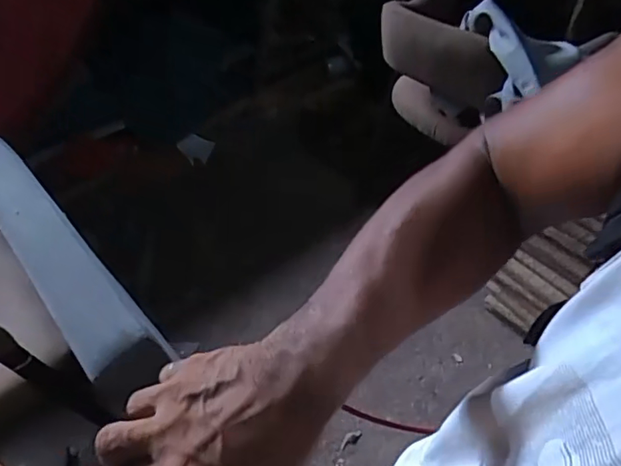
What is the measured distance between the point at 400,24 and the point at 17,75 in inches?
44.12

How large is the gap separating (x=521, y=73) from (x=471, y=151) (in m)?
0.77

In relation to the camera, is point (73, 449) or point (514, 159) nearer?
point (514, 159)

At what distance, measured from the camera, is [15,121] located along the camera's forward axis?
5.206ft

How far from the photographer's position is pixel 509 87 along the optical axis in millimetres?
1064

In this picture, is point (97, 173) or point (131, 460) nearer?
point (131, 460)

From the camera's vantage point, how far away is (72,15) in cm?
150.3

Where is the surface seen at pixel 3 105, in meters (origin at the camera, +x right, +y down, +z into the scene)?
(-0.925, -0.383, 1.551)

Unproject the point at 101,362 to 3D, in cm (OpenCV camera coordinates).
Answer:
(-33.0, 20.5, 81.8)

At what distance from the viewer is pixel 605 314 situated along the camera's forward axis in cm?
24.2

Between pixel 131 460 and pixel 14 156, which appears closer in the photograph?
pixel 131 460

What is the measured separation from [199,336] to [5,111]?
0.91m

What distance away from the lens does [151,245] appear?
4.422ft

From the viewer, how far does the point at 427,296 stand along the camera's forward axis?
35.2 cm

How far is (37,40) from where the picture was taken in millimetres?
1495

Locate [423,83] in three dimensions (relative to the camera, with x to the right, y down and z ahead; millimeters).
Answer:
(278, -368, 1305)

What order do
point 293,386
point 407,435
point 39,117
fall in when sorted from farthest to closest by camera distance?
point 39,117 → point 407,435 → point 293,386

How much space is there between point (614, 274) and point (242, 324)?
50.88 inches

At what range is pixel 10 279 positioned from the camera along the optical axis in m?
1.05

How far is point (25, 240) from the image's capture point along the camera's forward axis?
99.2 centimetres

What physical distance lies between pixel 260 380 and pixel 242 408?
0.058 feet

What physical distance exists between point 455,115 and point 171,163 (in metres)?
1.09

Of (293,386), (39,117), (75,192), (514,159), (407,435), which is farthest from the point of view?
(75,192)
